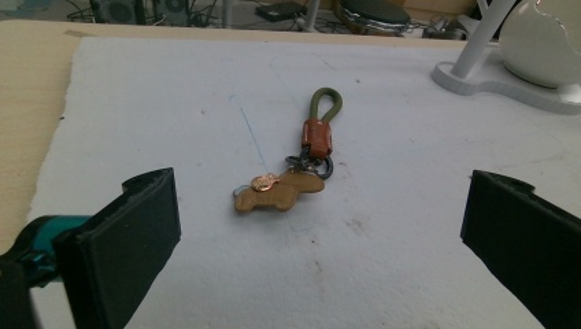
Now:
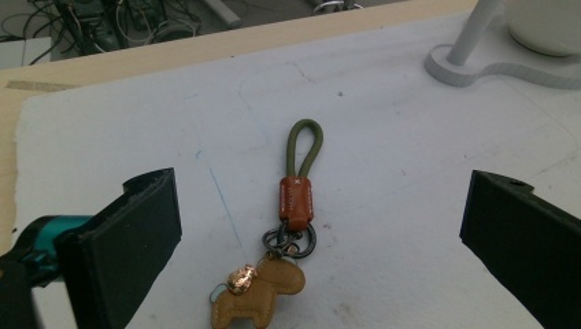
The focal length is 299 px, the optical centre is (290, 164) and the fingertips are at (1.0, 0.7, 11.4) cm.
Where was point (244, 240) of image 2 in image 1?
[267, 160]
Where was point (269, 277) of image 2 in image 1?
[290, 182]
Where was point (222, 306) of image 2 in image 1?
[245, 197]
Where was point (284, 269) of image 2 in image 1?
[305, 178]
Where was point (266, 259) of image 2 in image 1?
[288, 173]
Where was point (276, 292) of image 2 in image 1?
[297, 191]
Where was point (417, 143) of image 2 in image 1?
[424, 123]
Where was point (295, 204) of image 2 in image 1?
[317, 138]
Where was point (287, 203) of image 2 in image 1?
[310, 135]
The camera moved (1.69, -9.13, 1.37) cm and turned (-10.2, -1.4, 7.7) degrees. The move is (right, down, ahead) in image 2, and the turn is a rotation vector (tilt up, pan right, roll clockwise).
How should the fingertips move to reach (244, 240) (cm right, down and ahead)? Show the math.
In image 1: (267, 160)
Lens distortion: small
With the camera's turn undone = (267, 160) rotated by (10.2, 1.4, -7.7) degrees = (270, 109)
Disparity in y = 109 - 240 = -131 px
Pixels from centre = 109 - 164 = -55 px
Depth = (focal length · move down - pixels from centre · move ahead) / disparity = (299 · (-9.13) - (-55) · 1.37) / (-131) = (-2729.87 - (-75.35)) / (-131) = -2654.52 / (-131) = 20.3 cm
Right of the camera = (x - centre x) · depth / focal length = (244 - 290) · 20.3 / 299 = -3.1 cm
Down from the camera = (y - centre y) · depth / focal length = (240 - 164) · 20.3 / 299 = 5.2 cm
Offset = (right, down, depth) - fingertips = (-3.1, 5.2, 20.3) - (1.0, 0.7, 11.4) = (-4.1, 4.5, 8.9) cm
Would closing now pinch that exact spot? no
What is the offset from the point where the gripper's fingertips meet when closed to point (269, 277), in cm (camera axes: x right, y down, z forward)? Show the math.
In image 1: (290, 182)
Lens distortion: small
With the camera's turn undone = (290, 182) rotated by (10.2, 1.4, -7.7) degrees = (296, 128)
Disparity in y = 128 - 277 = -149 px
Pixels from centre = 128 - 164 = -36 px
Depth = (focal length · move down - pixels from centre · move ahead) / disparity = (299 · (-9.13) - (-36) · 1.37) / (-149) = (-2729.87 - (-49.32)) / (-149) = -2680.55 / (-149) = 18.0 cm
Right of the camera = (x - centre x) · depth / focal length = (269 - 290) · 18.0 / 299 = -1.3 cm
Down from the camera = (y - centre y) · depth / focal length = (277 - 164) · 18.0 / 299 = 6.8 cm
Offset = (right, down, depth) - fingertips = (-1.3, 6.8, 18.0) - (1.0, 0.7, 11.4) = (-2.3, 6.1, 6.6) cm
Would closing now pinch that exact spot? no
